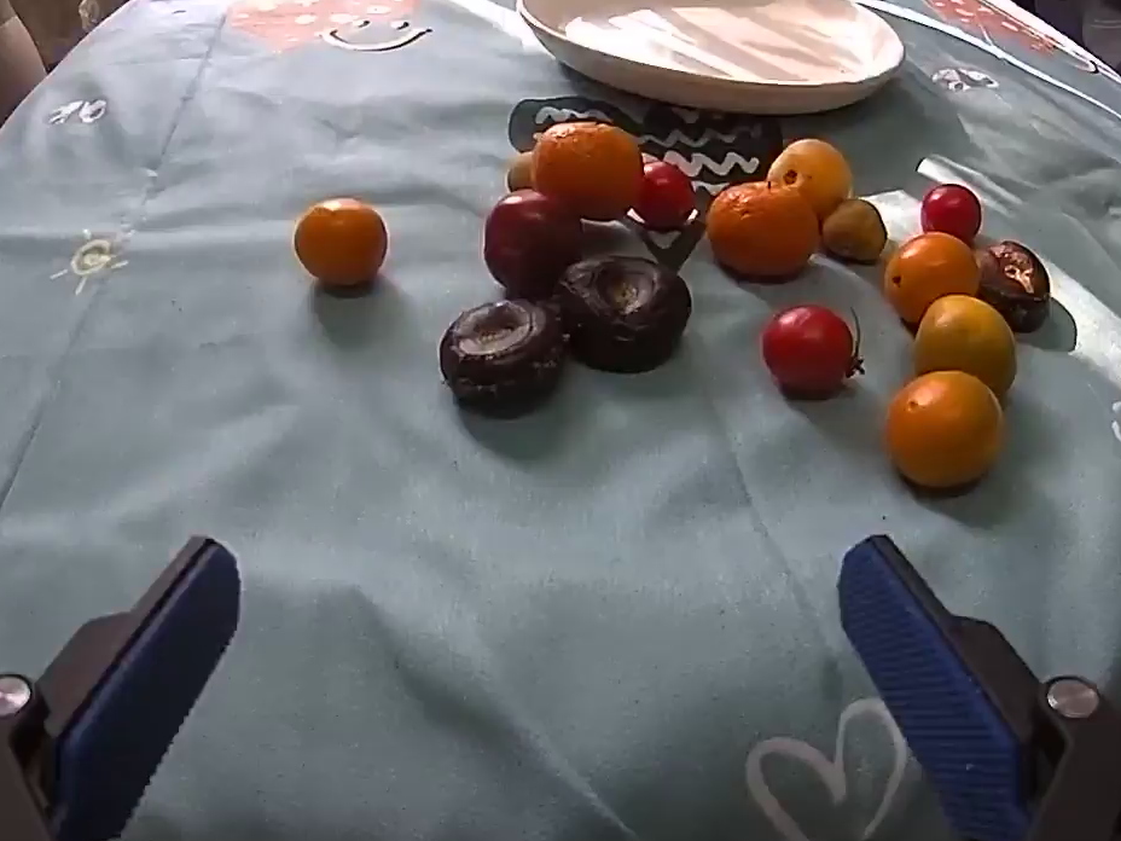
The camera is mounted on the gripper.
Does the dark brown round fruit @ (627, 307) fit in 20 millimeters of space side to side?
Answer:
no
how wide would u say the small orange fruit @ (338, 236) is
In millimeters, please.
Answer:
37
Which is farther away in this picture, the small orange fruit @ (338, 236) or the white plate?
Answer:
white plate
